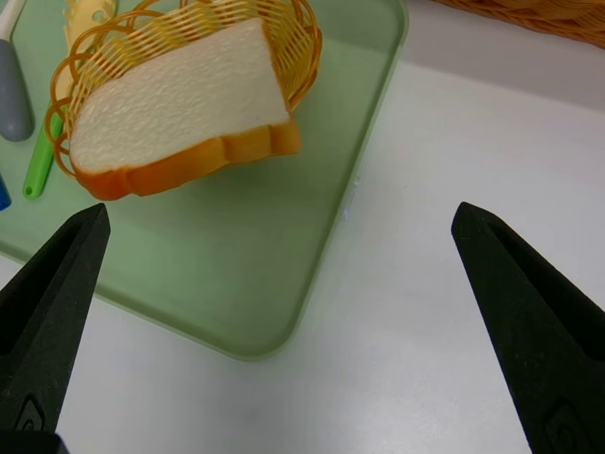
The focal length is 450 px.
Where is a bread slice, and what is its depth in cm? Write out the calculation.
Location: (189, 117)
Edge pixels: (70, 151), (279, 84)
Size in the image = √((279 − 70)² + (151 − 84)²) = 219 px
True size ≈ 12.7 cm
Depth = focal length × true size ÷ size in the image = 450 × 12.7 ÷ 219 = 26.1 cm
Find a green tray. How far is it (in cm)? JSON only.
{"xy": [217, 247], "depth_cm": 31.1}
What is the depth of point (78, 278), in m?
0.099
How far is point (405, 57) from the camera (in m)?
0.302
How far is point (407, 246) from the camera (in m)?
0.287
